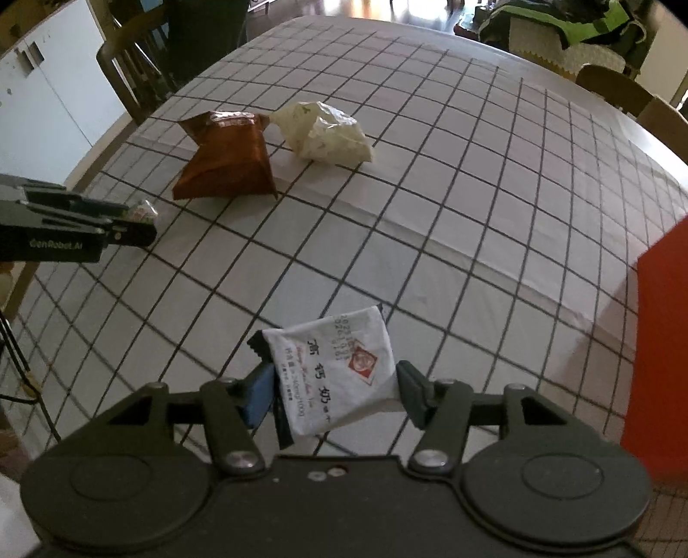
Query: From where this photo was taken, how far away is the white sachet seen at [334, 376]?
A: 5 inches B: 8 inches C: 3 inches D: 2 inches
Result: A
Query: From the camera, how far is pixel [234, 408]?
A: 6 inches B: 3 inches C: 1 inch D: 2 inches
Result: B
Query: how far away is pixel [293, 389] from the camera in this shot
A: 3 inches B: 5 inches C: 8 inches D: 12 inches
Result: B
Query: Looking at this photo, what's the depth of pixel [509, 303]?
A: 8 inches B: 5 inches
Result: A
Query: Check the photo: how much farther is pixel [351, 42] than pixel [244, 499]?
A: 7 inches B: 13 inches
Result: B
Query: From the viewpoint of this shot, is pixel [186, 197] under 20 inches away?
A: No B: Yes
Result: B
